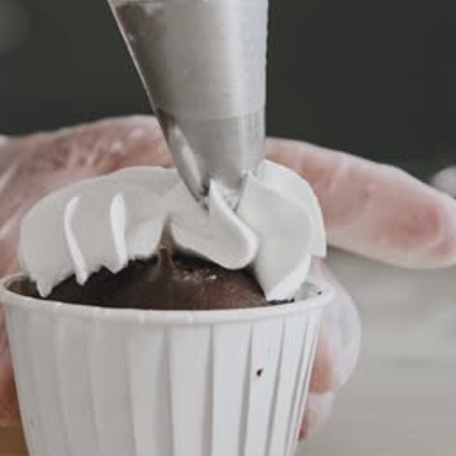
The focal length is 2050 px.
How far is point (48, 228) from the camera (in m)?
0.42
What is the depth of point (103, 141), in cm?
47.7
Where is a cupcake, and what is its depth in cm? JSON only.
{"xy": [165, 334], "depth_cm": 40.2}
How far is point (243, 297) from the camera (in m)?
0.41
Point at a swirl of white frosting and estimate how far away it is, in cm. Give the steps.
Pixel: (176, 215)
Endpoints: (23, 229), (322, 226)
Apparent size = sqrt((322 - 23)^2 + (229 - 226)^2) = 299 px
Real size: about 6.1 cm
Depth = focal length * real size / apparent size = 2050 * 6.1 / 299 = 41.8 cm
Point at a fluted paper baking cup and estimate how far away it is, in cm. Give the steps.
Pixel: (164, 391)
Endpoints: (18, 391), (306, 394)
Apparent size = sqrt((306 - 18)^2 + (394 - 391)^2) = 288 px
Real size: about 5.8 cm
Depth = focal length * real size / apparent size = 2050 * 5.8 / 288 = 41.3 cm
